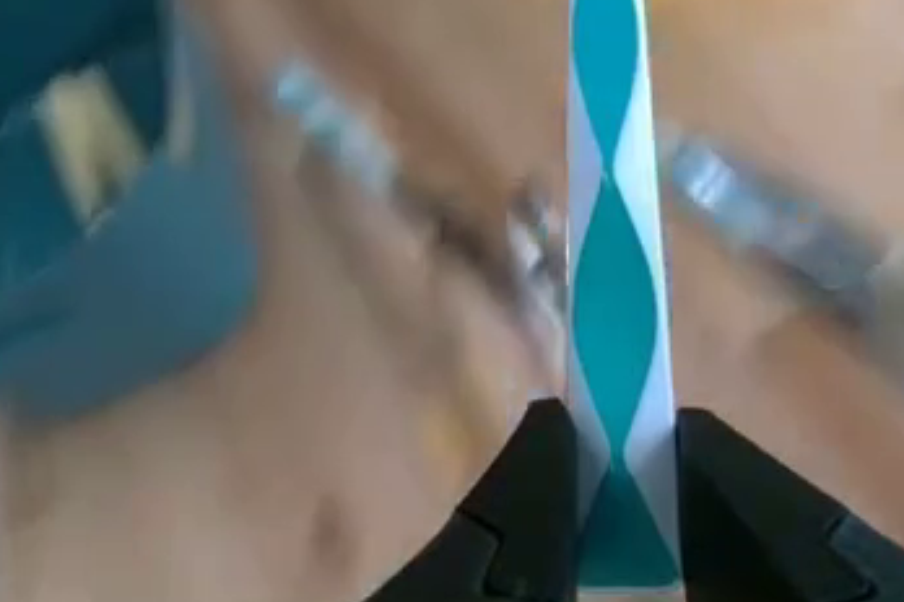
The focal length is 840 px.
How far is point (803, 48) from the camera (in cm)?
43.2
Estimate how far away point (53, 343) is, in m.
0.359
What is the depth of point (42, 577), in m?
0.390
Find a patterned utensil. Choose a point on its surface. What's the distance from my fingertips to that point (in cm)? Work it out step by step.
Where the fingertips would meet: pixel (645, 438), depth: about 10.9 cm
Patterned utensil: pixel (601, 507), depth: about 9.6 cm
Forward = object depth - fingertip depth = 9.6 - 10.9 = -1.3 cm
Right of the fingertips: about -0.6 cm
Down from the fingertips: about 0.6 cm
Total distance = sqrt(forward^2 + right^2 + down^2) = sqrt((-1.3)^2 + (-0.6)^2 + 0.6^2) = 1.6 cm
